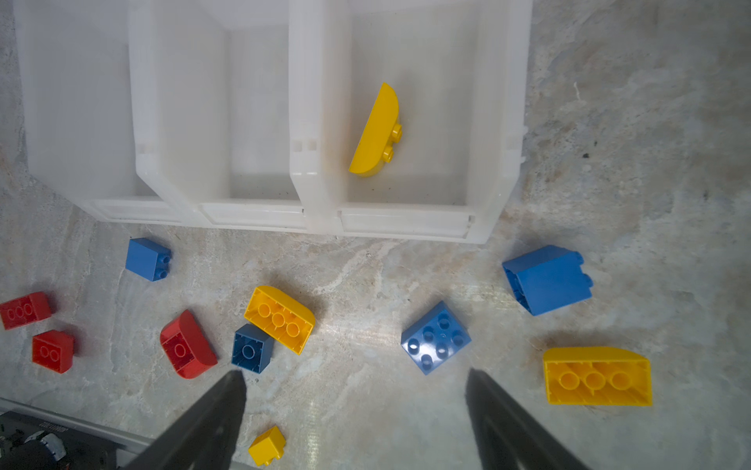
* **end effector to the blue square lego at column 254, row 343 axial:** 12.1 centimeters
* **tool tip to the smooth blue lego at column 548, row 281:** 15.8 centimeters
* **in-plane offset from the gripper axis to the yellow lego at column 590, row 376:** Right 16.9 centimeters / down 8.6 centimeters
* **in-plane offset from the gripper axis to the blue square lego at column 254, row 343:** Left 10.5 centimeters / down 11.3 centimeters
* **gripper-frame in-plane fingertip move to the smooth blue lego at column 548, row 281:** Right 12.9 centimeters / down 2.1 centimeters
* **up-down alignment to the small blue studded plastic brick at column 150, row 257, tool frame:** Down 5.4 centimeters
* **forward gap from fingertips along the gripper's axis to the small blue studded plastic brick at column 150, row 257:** 17.2 centimeters
